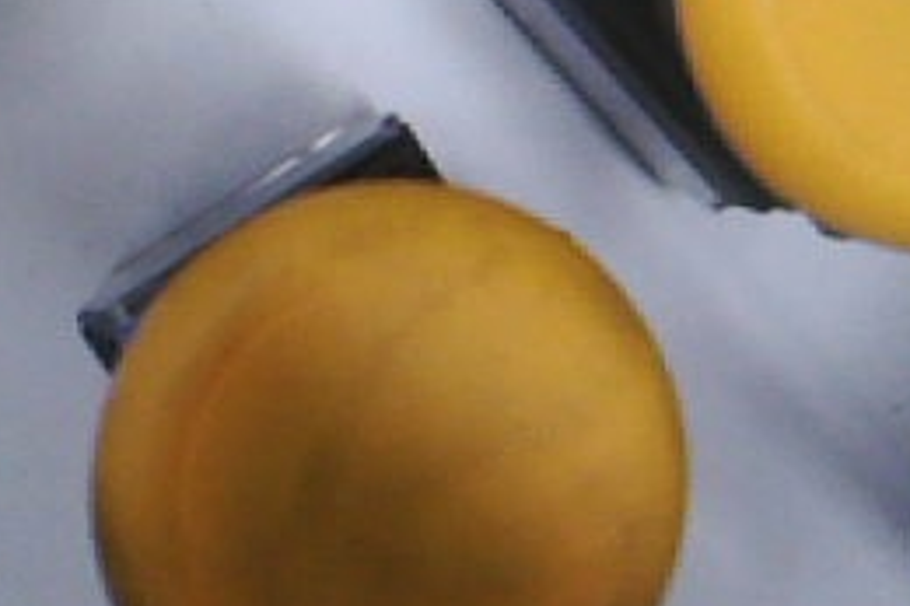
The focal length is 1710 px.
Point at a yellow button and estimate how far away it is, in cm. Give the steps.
Position in the image: (390, 499)
Opposite edges: (96, 483), (684, 483)
Apparent size = 684 - 96 = 588 px
Real size ≈ 3.8 cm
Distance from the camera = focal length · real size / apparent size = 1710 · 3.8 / 588 = 11.1 cm
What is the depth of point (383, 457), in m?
0.107
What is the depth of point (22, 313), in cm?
17.7
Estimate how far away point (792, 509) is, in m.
0.190
